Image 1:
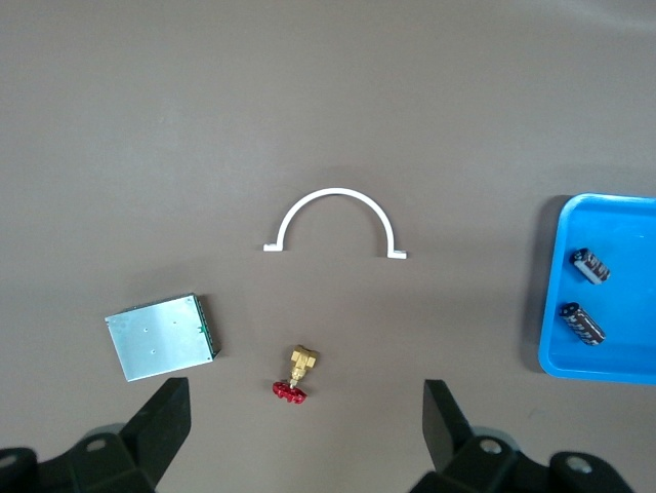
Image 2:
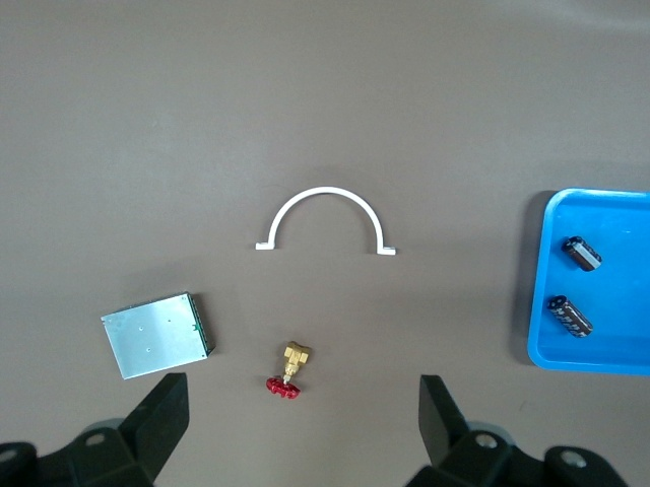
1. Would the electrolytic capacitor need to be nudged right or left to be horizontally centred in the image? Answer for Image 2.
left
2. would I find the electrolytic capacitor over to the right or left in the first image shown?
right
